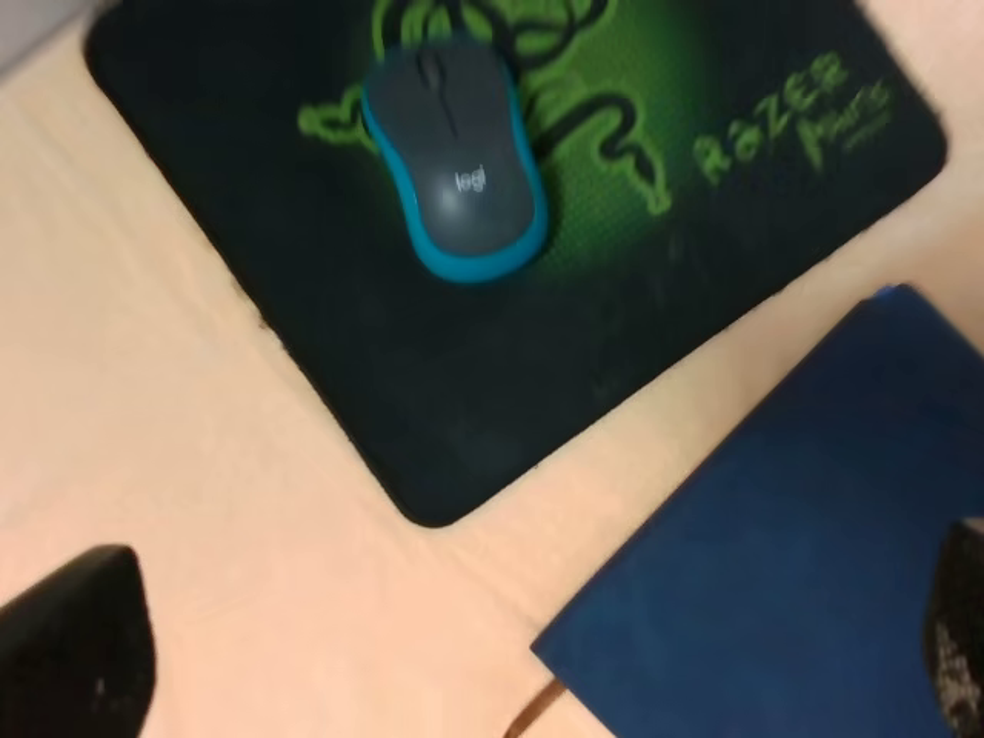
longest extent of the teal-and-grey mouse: 9.1 cm.
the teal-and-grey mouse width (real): 5.2 cm.
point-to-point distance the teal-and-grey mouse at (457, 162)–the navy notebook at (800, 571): 20.8 cm.
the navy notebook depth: 37.2 cm.
